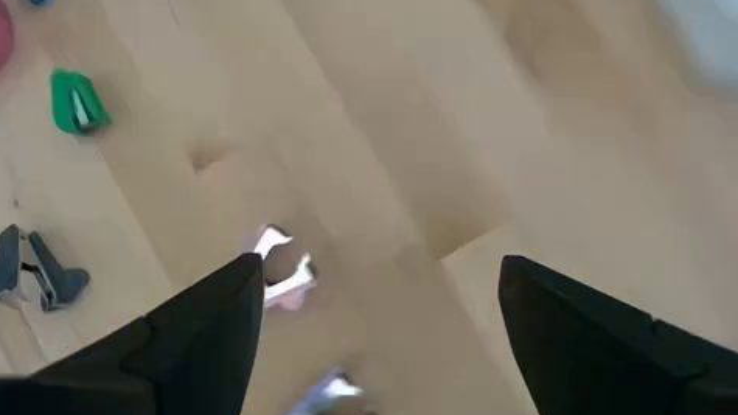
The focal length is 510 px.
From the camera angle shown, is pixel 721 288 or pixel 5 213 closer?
pixel 721 288

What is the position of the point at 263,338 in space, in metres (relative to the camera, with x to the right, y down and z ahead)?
(-0.061, 0.075, 0.289)

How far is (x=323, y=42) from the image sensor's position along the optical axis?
28.8 cm

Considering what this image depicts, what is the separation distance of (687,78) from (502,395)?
196 mm

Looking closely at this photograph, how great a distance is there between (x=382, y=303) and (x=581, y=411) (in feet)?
0.678

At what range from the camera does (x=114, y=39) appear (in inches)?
11.73

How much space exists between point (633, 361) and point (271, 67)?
26.1 cm

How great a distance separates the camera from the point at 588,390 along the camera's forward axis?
79 mm

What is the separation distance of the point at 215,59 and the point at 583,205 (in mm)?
225

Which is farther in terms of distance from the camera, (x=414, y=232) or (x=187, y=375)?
(x=414, y=232)

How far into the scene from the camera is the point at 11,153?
11.91 inches

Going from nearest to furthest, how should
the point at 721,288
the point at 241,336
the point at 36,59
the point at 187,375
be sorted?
the point at 187,375 → the point at 241,336 → the point at 721,288 → the point at 36,59

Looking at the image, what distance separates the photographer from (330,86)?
288 mm

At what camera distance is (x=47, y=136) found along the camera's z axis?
11.84 inches

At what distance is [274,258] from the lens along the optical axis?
11.37 inches

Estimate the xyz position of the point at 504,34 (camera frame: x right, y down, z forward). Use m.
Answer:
(0.074, -0.096, 0.281)

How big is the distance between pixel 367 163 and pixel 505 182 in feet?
0.251

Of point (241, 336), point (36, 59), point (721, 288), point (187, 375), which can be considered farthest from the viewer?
point (36, 59)

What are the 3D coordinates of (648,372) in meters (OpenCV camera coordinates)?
(0.035, 0.021, 0.066)

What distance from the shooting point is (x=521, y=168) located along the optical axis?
0.280 metres

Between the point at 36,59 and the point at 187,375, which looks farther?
the point at 36,59

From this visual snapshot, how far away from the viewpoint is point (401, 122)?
0.934 feet

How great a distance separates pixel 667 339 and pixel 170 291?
27.5 centimetres
